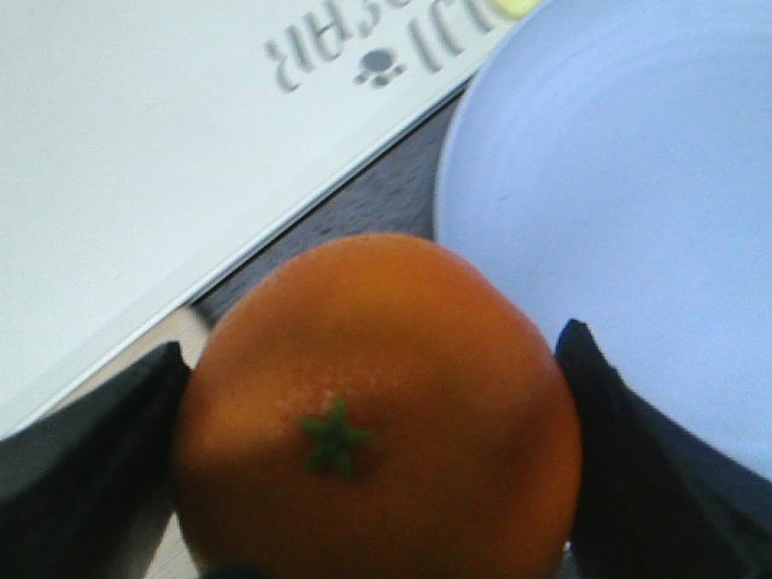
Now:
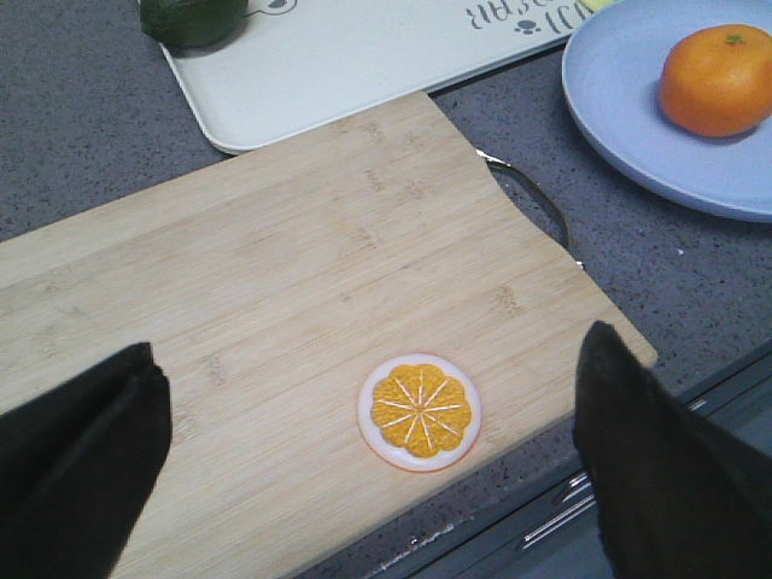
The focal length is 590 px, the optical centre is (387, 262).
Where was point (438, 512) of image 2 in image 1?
out of view
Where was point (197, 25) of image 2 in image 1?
out of view
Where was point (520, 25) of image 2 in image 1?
[367, 66]
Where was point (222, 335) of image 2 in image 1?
out of view
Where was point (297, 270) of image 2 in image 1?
out of view
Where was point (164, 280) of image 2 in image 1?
out of view
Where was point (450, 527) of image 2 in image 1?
out of view
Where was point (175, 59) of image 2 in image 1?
out of view
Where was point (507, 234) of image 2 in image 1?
out of view
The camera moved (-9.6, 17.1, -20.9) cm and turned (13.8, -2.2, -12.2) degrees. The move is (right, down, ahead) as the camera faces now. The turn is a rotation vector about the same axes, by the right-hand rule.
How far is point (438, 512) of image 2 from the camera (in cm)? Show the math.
Same point in image 1: out of view, so can't triangulate
Estimated depth ≈ 26.6 cm
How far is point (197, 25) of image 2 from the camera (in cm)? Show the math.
Same point in image 1: out of view, so can't triangulate
Estimated depth ≈ 44.2 cm
